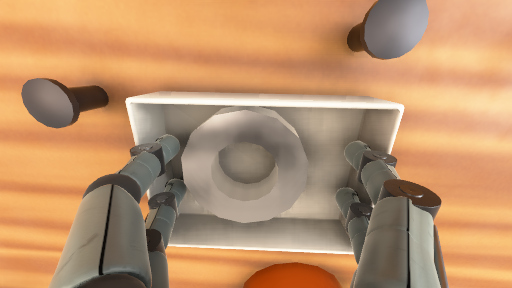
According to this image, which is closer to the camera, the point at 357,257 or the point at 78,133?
the point at 357,257

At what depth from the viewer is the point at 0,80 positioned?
135 mm

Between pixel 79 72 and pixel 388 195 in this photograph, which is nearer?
pixel 388 195

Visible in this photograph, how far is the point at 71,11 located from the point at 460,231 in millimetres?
346

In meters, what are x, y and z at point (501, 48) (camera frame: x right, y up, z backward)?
(0.153, 0.060, -0.117)

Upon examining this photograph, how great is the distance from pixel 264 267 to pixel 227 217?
0.098 m

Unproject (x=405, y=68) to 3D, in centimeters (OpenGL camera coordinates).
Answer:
(9.8, 4.9, -12.3)

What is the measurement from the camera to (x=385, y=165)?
3.53 inches

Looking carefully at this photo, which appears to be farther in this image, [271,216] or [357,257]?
[271,216]

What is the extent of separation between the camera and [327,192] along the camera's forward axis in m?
0.156

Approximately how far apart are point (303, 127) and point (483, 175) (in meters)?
0.151

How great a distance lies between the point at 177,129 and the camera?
14.0cm

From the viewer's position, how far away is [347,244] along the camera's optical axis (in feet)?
0.467

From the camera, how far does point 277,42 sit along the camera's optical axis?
120 millimetres

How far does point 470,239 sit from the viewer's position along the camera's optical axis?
17.3 cm

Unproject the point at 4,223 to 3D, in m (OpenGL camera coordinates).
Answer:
(-0.250, -0.079, -0.186)

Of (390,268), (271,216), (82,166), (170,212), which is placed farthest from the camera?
(82,166)

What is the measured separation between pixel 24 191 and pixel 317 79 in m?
0.271

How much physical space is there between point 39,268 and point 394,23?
382 millimetres

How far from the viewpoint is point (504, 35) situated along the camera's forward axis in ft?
0.374

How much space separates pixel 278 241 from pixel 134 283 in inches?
4.72

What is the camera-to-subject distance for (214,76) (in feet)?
0.421

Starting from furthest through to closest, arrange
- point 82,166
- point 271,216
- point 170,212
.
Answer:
1. point 82,166
2. point 271,216
3. point 170,212
